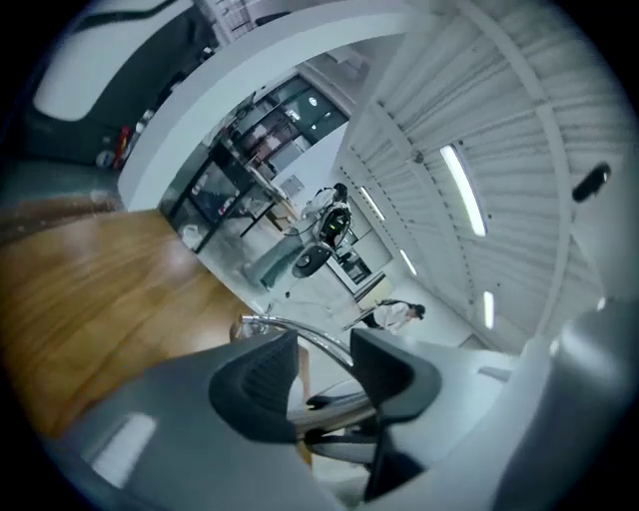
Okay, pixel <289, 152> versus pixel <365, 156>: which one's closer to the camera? Pixel <365, 156>.
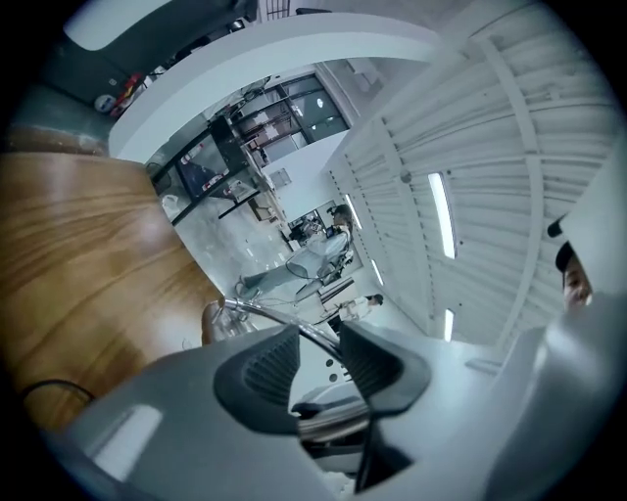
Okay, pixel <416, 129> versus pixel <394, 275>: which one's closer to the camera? Pixel <416, 129>.
